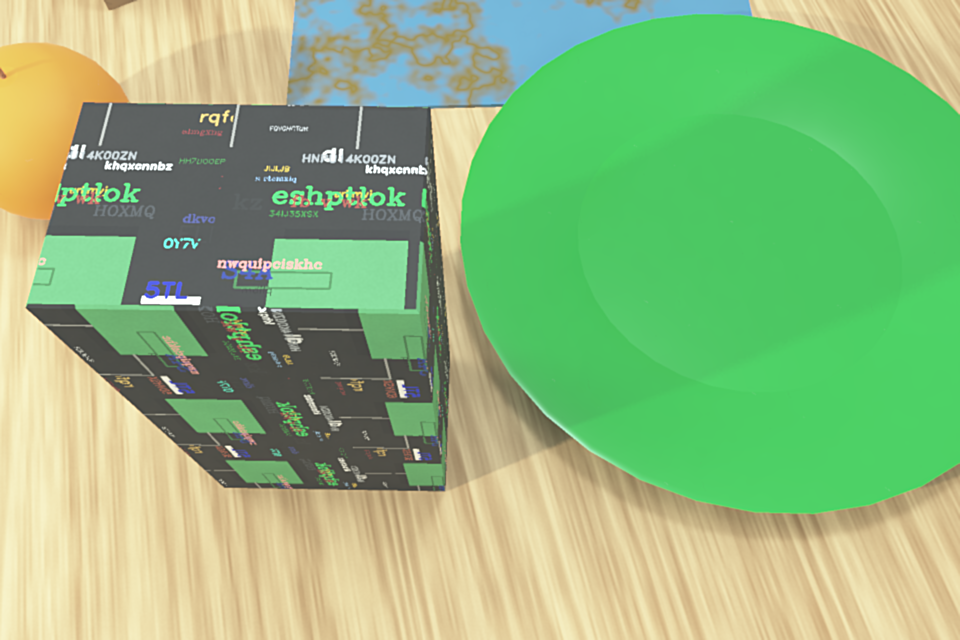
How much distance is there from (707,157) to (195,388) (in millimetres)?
284

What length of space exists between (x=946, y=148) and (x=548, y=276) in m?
0.210

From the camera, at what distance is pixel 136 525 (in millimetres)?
347

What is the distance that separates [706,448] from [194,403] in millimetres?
205

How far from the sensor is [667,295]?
38.7 centimetres

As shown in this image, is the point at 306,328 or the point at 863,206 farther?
the point at 863,206

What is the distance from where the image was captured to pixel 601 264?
39.4 centimetres

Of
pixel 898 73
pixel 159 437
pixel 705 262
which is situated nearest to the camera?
pixel 159 437

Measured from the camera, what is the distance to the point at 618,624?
33.1 centimetres

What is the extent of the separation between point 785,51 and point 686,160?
85 millimetres

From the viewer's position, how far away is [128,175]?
214 millimetres

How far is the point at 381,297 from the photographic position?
199 mm

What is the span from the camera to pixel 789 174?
1.366ft

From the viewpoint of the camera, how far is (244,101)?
0.444 meters

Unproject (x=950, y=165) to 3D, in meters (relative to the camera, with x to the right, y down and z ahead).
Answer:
(0.230, -0.075, 0.407)

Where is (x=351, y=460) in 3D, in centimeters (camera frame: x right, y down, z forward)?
(-4.8, 5.3, 31.2)

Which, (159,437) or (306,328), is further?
(159,437)
